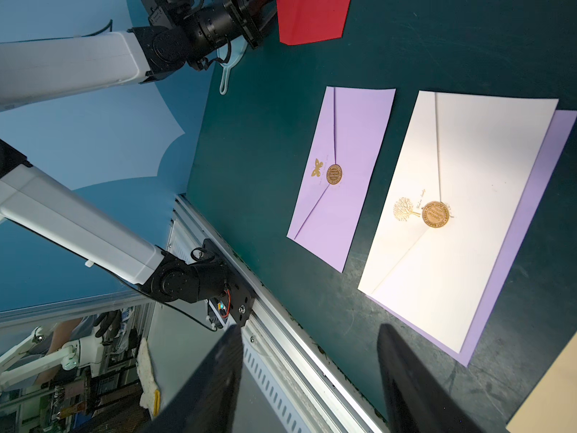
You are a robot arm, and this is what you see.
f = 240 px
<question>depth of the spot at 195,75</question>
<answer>roughly 595 millimetres</answer>
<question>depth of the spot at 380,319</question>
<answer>roughly 282 millimetres</answer>
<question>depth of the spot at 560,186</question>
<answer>roughly 177 millimetres</answer>
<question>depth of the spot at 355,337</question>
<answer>roughly 305 millimetres</answer>
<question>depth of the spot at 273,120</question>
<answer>roughly 426 millimetres</answer>
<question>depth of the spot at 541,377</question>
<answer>roughly 187 millimetres</answer>
